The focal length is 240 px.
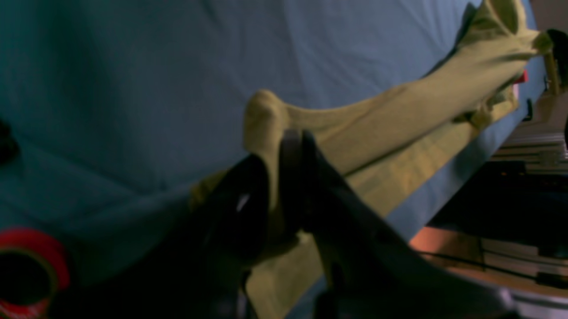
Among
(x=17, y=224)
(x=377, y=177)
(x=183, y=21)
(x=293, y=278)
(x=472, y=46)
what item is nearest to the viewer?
(x=17, y=224)

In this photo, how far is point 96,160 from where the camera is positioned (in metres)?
0.124

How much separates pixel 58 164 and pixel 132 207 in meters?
0.039

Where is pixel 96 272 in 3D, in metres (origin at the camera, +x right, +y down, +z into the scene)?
(-0.100, 0.057, 0.123)

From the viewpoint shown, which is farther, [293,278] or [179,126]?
[293,278]

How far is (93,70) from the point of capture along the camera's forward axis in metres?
0.123

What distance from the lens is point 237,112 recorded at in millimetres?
167

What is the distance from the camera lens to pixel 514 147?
27.50 inches

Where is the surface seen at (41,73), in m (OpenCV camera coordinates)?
(-0.118, -0.042, 0.112)

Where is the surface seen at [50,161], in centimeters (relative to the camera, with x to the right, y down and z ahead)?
(-11.4, 0.0, 11.4)

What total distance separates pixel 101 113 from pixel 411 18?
336 millimetres

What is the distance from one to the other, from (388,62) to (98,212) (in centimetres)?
28.6

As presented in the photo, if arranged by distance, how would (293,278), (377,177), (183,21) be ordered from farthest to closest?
(377,177)
(293,278)
(183,21)

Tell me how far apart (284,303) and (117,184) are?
0.139m

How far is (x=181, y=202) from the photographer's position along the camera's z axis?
0.480 ft

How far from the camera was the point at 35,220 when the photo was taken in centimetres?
11.1

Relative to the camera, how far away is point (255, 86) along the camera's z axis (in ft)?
0.574

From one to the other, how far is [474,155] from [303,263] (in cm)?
37.0

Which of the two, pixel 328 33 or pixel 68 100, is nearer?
pixel 68 100

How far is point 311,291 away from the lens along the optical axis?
7.76 inches

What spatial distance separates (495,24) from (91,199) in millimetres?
537

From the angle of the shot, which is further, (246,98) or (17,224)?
(246,98)

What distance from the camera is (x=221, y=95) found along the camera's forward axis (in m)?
0.161
